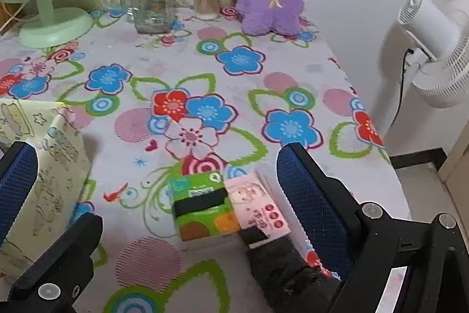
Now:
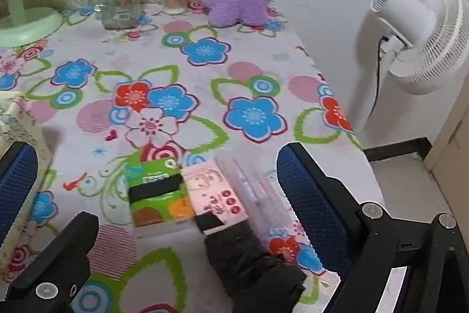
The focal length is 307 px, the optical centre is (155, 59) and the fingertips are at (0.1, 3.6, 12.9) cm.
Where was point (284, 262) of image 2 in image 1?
[323, 275]
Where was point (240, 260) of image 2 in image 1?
[283, 273]
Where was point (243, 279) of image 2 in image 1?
[286, 291]
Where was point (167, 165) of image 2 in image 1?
[211, 179]
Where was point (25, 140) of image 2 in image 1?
[68, 152]
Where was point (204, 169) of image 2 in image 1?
[246, 183]
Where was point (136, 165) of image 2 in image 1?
[180, 178]
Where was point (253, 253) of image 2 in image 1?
[295, 265]
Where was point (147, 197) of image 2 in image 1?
[193, 211]
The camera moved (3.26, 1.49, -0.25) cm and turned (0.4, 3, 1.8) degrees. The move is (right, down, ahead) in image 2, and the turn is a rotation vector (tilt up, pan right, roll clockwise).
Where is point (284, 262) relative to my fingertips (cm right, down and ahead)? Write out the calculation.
In image 1: (323, 275)
Lens distortion: too large to triangulate
Depth ≈ 16.8 cm
Right of the camera ≈ 9.1 cm
Down from the camera ≈ 14.4 cm
Offset = (right, down, depth) - fingertips = (9.1, 14.4, 16.8) - (0.1, 3.6, 12.9) = (9.0, 10.8, 3.9) cm
Between the fingers? no
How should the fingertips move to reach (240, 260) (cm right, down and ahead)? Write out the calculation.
In image 1: (283, 273)
Lens distortion: too large to triangulate
Depth ≈ 19.2 cm
Right of the camera ≈ 6.5 cm
Down from the camera ≈ 15.4 cm
Offset = (right, down, depth) - fingertips = (6.5, 15.4, 19.2) - (0.1, 3.6, 12.9) = (6.4, 11.8, 6.3) cm
Between the fingers? no
